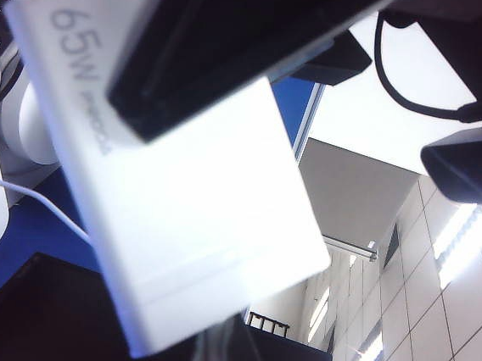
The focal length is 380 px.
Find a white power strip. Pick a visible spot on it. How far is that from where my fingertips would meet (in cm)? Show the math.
Where the fingertips would meet: at (215, 313), depth ≈ 9.6 cm
White power strip: at (200, 223), depth ≈ 7.2 cm
Forward = object depth - fingertip depth = 7.2 - 9.6 = -2.4 cm
Right of the fingertips ≈ -0.1 cm
Down from the fingertips ≈ -2.6 cm
Straight-line distance = sqrt(forward^2 + right^2 + down^2) = sqrt((-2.4)^2 + (-0.1)^2 + (-2.6)^2) = 3.5 cm
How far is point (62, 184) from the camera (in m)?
0.73
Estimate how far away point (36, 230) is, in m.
0.66
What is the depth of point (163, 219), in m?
0.07
